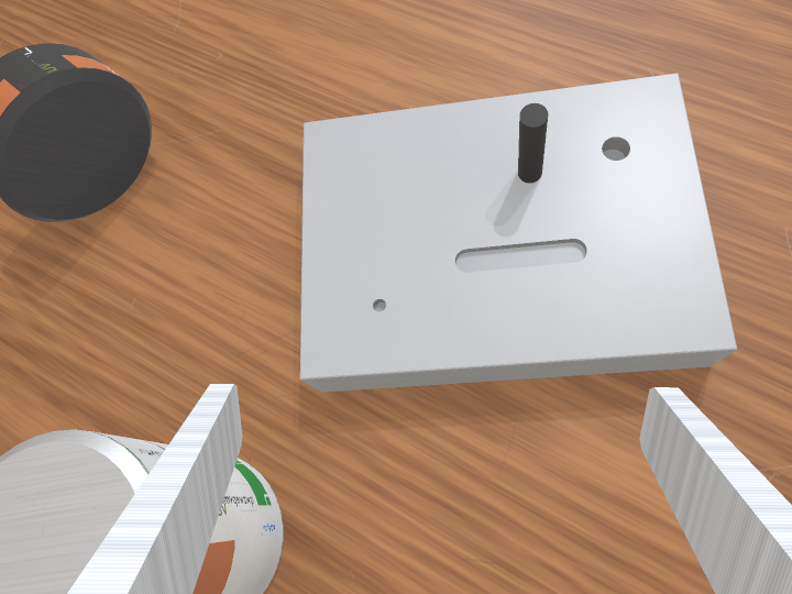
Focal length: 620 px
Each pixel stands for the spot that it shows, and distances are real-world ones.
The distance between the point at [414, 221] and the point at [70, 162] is 17.5 cm.
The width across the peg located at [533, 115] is 1.1 cm.
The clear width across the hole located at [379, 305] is 0.6 cm.
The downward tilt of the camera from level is 69°.
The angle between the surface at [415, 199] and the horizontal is 0°.
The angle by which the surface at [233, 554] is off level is 90°.
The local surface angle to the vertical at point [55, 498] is 90°.
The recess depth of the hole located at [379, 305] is 0.5 cm.
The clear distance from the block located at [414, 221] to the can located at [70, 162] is 8.8 cm.
